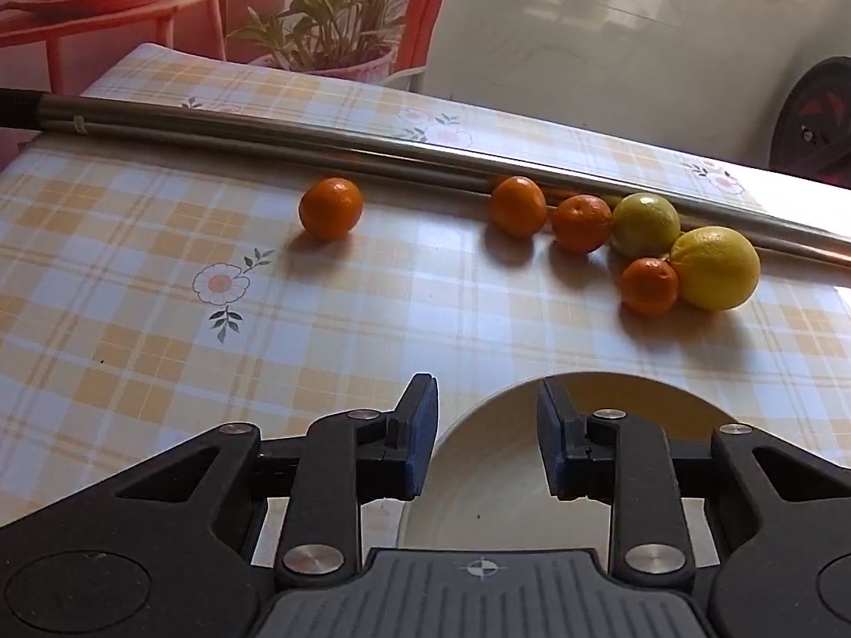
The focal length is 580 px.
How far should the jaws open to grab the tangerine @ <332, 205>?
~4.0 centimeters
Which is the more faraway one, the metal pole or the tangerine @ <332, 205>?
the metal pole
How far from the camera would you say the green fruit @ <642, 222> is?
~37.0 centimeters
